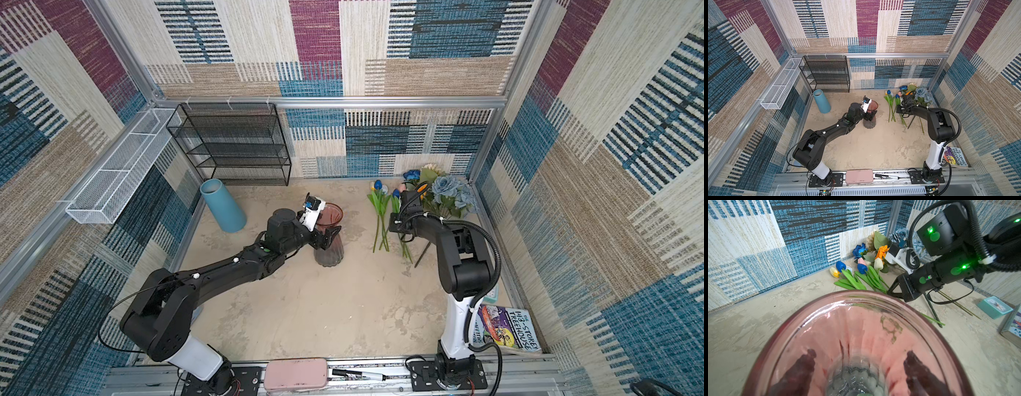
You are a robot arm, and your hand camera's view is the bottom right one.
| side shift to align with the orange sunflower at (881, 251) | 0.098 m right. |
| the orange sunflower at (881, 251) depth along approach from the gripper tips | 0.395 m. |
| gripper-frame up/down to the orange sunflower at (881, 251) | 0.036 m up. |
